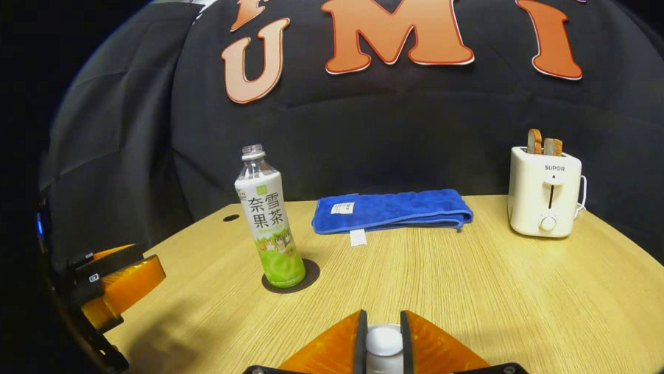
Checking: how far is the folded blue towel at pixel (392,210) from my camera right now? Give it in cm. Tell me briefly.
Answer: The depth of the folded blue towel at pixel (392,210) is 50.2 cm.
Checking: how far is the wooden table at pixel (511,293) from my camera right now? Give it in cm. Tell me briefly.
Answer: The depth of the wooden table at pixel (511,293) is 19.2 cm.
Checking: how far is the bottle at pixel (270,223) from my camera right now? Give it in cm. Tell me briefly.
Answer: The depth of the bottle at pixel (270,223) is 29.2 cm.
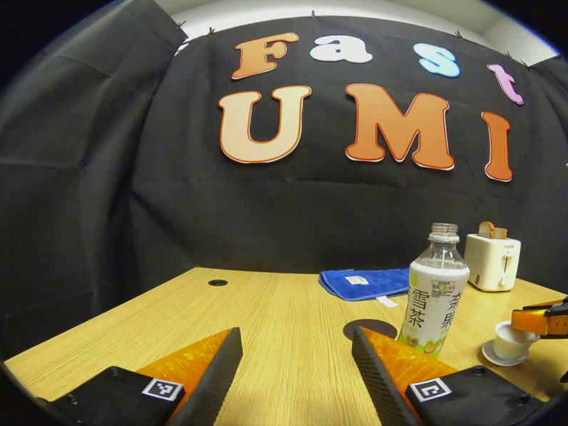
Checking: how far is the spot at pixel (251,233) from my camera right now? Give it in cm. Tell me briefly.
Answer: The depth of the spot at pixel (251,233) is 72.4 cm.
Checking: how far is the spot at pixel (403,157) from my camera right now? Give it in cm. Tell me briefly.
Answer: The depth of the spot at pixel (403,157) is 62.2 cm.
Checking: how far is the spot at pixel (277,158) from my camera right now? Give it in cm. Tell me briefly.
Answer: The depth of the spot at pixel (277,158) is 69.1 cm.
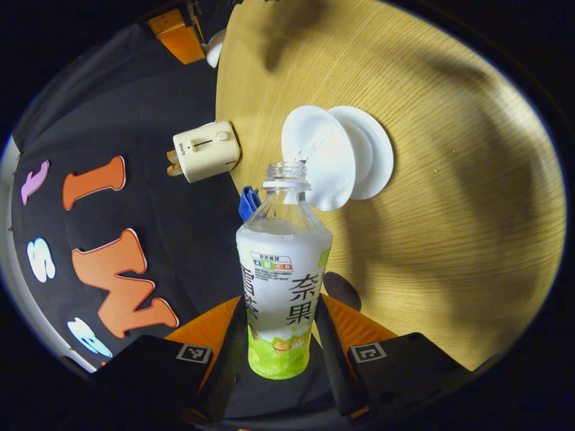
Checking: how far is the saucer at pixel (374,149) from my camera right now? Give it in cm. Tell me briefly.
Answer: The depth of the saucer at pixel (374,149) is 12.7 cm.
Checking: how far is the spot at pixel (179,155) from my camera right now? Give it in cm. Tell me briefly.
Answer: The depth of the spot at pixel (179,155) is 39.9 cm.
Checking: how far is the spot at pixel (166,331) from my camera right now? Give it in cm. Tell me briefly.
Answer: The depth of the spot at pixel (166,331) is 42.0 cm.
